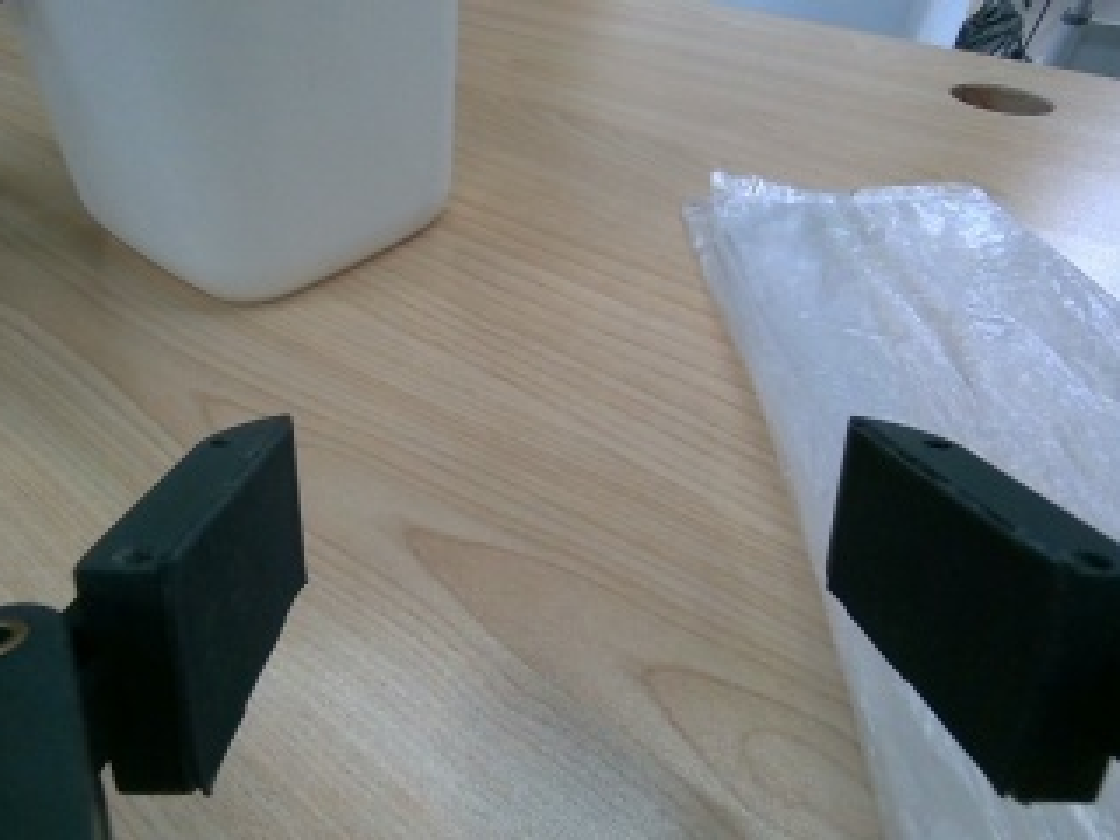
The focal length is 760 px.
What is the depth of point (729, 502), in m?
0.172
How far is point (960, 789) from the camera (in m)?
0.124
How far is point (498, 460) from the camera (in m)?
0.181
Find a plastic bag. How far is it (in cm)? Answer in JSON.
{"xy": [911, 313], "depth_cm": 23.0}
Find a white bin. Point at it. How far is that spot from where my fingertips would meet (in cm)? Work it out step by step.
Where the fingertips would meet: at (558, 463), depth: about 11.2 cm
White bin: at (257, 113), depth: about 18.5 cm
Forward = object depth - fingertip depth = 18.5 - 11.2 = 7.3 cm
Right of the fingertips: about -6.8 cm
Down from the fingertips: about -8.1 cm
Straight-line distance = sqrt(forward^2 + right^2 + down^2) = sqrt(7.3^2 + (-6.8)^2 + (-8.1)^2) = 12.9 cm
